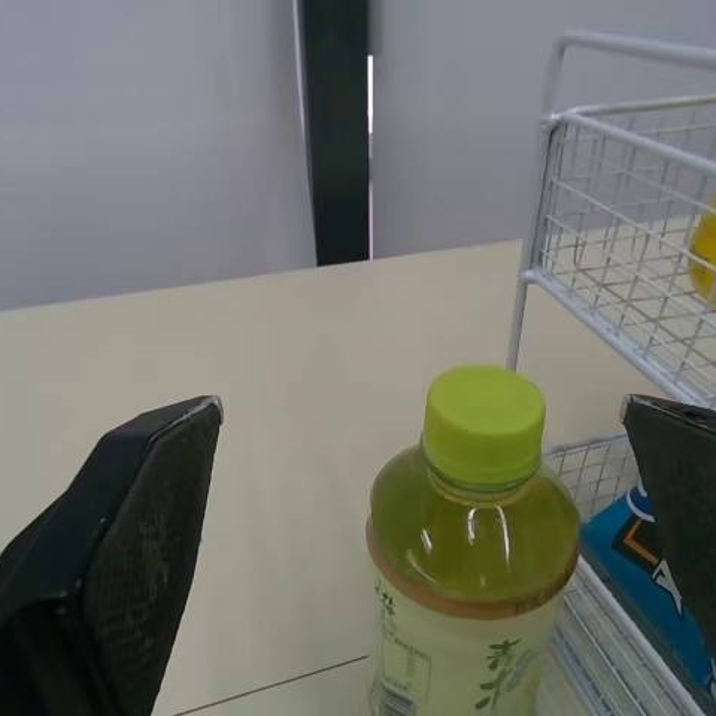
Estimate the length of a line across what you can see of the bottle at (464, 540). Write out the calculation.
Actual size ~ 5.7 cm
Edge pixels: (367, 540), (578, 540)
Apparent size = 578 - 367 = 211 px
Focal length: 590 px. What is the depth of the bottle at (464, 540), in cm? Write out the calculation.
Distance from the camera = focal length * actual size / apparent size = 590 * 5.7 / 211 = 15.9 cm
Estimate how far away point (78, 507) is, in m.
0.064
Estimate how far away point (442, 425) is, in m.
0.141
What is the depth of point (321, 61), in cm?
59.8
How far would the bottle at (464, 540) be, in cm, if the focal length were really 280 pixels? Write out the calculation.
Distance from the camera = focal length * actual size / apparent size = 280 * 5.7 / 211 = 7.6 cm
